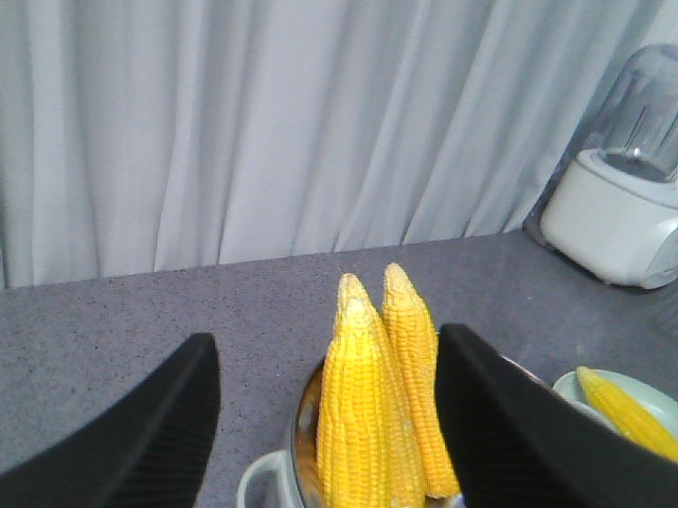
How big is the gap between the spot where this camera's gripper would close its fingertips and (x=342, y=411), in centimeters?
24.2

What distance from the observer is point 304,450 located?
0.351 m

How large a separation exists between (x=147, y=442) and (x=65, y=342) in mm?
530

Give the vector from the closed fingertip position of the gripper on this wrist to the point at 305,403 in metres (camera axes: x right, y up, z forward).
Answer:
(-0.016, -0.094, 0.260)

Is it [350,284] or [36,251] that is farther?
[36,251]

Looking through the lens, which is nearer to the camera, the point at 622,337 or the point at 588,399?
the point at 588,399

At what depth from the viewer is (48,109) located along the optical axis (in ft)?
1.617

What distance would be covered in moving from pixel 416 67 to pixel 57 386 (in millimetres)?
538

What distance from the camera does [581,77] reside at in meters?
0.797

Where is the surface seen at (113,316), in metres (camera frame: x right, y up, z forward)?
(-0.237, -0.094, 0.583)

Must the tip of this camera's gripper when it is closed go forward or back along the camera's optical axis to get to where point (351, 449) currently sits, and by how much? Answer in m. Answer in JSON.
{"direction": "forward", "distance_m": 0.223}

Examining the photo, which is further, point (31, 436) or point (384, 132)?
point (384, 132)

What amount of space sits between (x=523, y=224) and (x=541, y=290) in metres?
0.160

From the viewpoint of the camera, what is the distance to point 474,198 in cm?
87.3

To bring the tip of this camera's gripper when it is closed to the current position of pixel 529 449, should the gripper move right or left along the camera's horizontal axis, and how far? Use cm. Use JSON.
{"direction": "right", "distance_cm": 2.8}

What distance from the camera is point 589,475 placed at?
64 mm

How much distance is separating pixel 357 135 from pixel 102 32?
0.330 metres

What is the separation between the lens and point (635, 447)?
7.2 cm

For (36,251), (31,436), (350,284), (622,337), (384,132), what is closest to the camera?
(350,284)

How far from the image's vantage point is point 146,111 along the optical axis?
0.563m

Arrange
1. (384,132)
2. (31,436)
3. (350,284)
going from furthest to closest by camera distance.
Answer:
(384,132) > (31,436) > (350,284)

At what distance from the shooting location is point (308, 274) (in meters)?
0.735

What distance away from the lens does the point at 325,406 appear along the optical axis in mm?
356

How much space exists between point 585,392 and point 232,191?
0.475 meters

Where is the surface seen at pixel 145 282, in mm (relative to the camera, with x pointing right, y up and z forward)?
(-223, -61, 644)

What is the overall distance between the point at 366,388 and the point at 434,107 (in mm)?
489

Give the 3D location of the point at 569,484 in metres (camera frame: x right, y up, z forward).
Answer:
(0.029, -0.030, 0.063)
